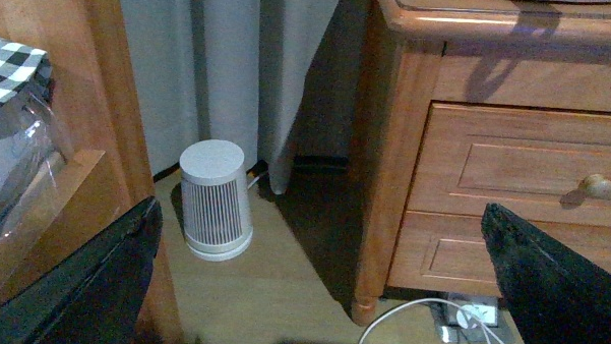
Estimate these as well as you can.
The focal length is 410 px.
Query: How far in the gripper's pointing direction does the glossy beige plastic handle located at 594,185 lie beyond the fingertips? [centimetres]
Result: Estimated 25.1 cm.
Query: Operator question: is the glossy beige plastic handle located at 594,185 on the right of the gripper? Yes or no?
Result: Yes.
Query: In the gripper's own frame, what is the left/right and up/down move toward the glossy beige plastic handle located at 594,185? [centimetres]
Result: Go 30.9 cm to the right and 18.7 cm down.
